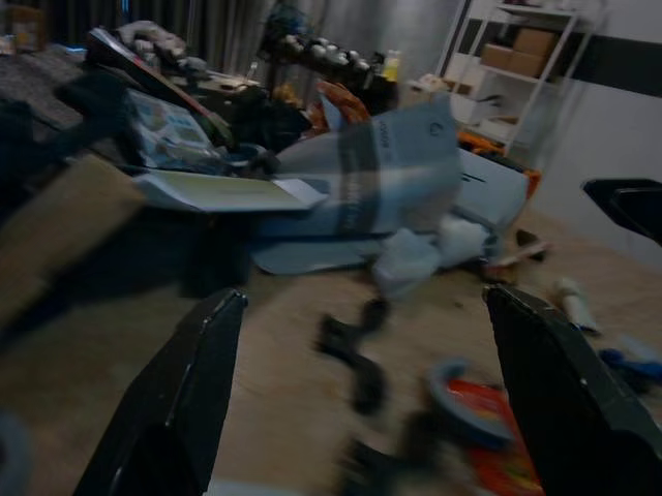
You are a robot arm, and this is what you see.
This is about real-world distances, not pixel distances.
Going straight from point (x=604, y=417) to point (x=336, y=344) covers 21 centimeters.
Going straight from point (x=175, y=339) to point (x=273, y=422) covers 14 centimeters.
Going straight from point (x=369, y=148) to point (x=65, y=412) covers 31 centimeters.
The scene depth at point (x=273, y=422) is 20 centimeters.
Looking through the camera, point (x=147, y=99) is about 41 centimeters away.
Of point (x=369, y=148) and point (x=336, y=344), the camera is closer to point (x=336, y=344).
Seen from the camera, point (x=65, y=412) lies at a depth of 18 centimeters.
